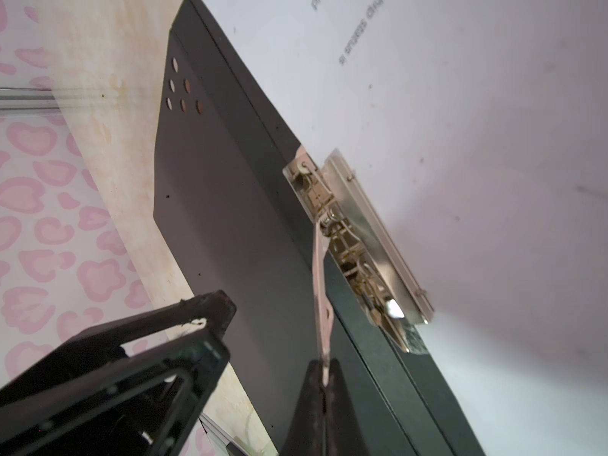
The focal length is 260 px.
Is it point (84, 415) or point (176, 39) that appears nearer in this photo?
point (84, 415)

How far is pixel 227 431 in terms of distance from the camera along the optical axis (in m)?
0.465

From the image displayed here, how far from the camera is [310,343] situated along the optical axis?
16.2 cm

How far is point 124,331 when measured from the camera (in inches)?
5.26

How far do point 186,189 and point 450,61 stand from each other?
0.206 meters

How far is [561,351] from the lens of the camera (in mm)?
66

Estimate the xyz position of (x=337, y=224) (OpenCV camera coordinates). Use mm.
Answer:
(15, -1, 108)

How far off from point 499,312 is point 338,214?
0.064 m

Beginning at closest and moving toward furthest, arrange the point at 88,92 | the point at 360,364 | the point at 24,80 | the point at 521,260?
the point at 521,260 < the point at 360,364 < the point at 88,92 < the point at 24,80

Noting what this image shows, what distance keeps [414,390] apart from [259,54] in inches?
6.08

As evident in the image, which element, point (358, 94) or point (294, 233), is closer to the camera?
point (358, 94)

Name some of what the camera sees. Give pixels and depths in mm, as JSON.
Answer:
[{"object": "clip", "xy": [370, 244], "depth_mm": 100}, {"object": "open folder", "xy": [228, 205], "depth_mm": 176}]

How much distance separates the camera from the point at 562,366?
67 mm

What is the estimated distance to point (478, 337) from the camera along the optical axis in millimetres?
82

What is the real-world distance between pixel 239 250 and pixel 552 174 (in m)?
0.169

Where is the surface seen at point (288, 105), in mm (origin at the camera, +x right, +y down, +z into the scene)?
(-6, -49, 109)

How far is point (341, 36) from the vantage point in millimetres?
83

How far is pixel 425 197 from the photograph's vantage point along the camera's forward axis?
0.264ft
